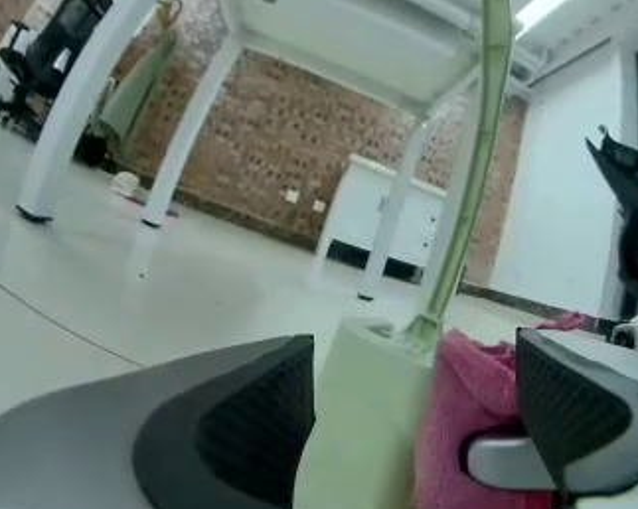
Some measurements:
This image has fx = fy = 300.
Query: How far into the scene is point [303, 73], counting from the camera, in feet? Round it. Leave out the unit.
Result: 8
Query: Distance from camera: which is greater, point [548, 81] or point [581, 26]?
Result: point [548, 81]
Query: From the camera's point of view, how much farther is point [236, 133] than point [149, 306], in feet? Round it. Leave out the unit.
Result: 7
